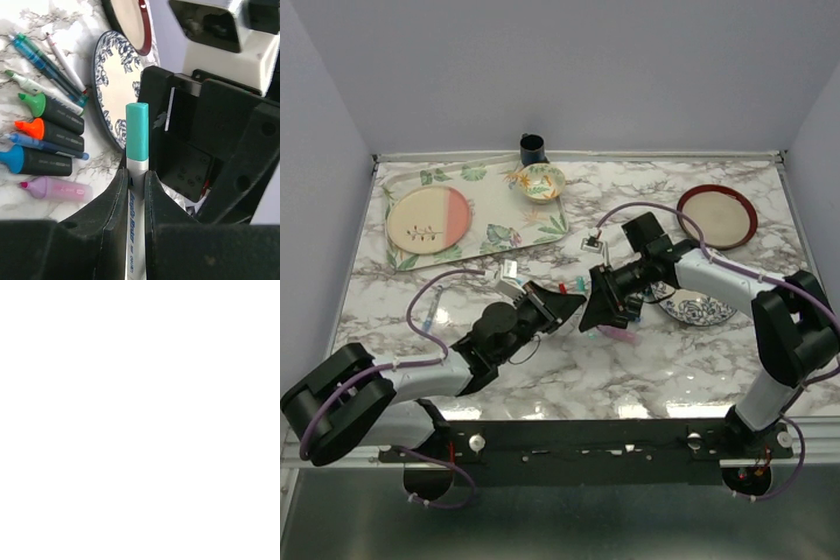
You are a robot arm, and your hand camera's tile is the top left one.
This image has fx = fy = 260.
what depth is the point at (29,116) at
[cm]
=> Approx. 26.9 centimetres.
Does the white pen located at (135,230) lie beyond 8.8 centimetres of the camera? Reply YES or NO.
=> YES.
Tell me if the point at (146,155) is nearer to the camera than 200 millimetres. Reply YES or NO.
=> YES.
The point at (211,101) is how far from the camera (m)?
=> Approx. 0.159 metres.
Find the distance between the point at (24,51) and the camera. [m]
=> Approx. 0.270 metres.
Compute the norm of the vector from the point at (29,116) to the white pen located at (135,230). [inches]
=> Approx. 7.0 inches.
